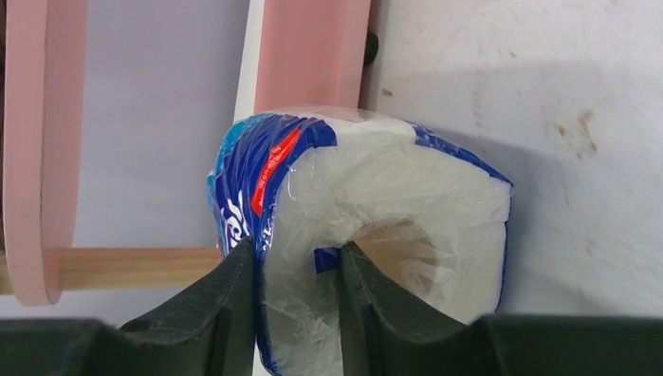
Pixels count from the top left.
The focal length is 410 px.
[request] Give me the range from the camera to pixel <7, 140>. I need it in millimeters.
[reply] 191 millimeters from the camera.
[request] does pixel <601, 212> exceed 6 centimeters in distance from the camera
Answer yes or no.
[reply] yes
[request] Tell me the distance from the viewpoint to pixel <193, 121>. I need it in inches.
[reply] It's about 24.7 inches away.
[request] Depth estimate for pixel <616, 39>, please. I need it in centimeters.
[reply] The camera is 13.7 centimeters from pixel <616, 39>.
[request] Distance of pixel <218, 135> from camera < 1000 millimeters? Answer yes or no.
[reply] yes
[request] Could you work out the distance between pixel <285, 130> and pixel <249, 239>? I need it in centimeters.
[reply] Close to 3.8 centimeters.
